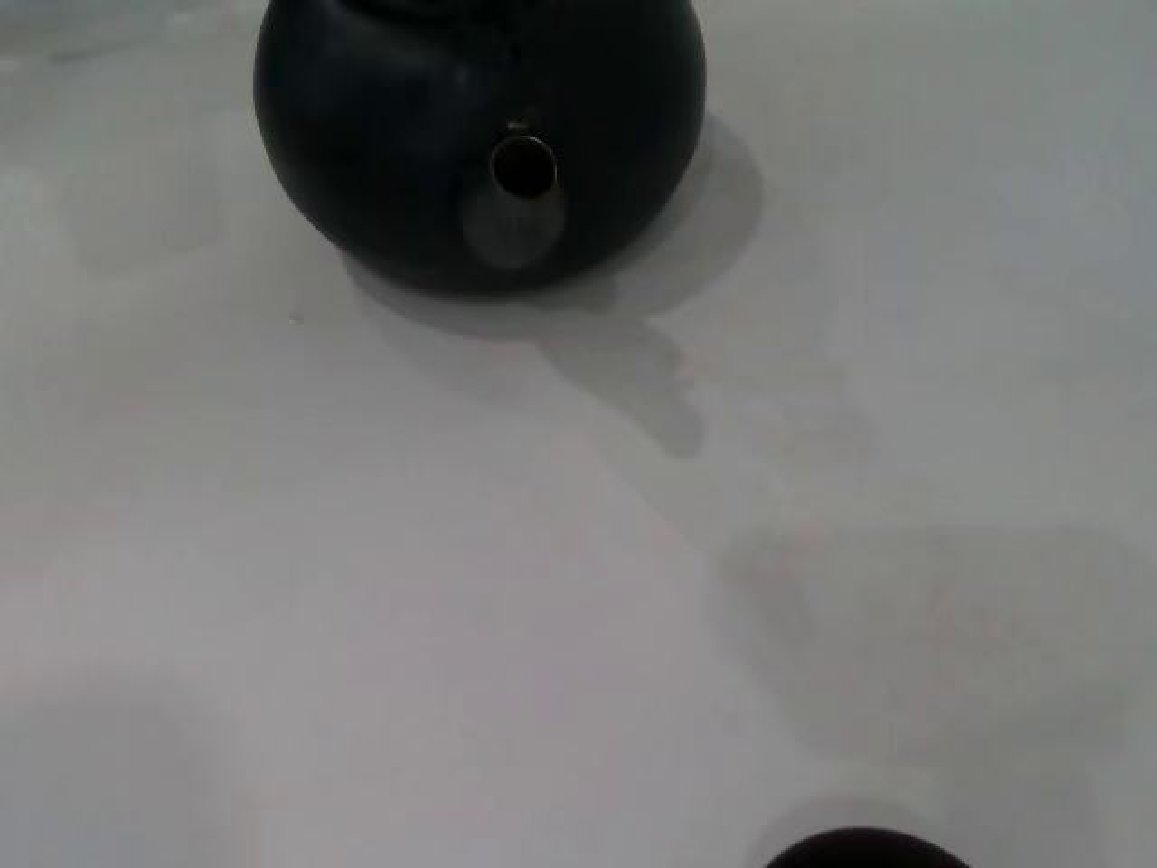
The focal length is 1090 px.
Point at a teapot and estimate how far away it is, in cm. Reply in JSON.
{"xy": [479, 136], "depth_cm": 27.7}
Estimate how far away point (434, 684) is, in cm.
25.8
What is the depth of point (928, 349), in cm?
31.4
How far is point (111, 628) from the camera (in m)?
0.274
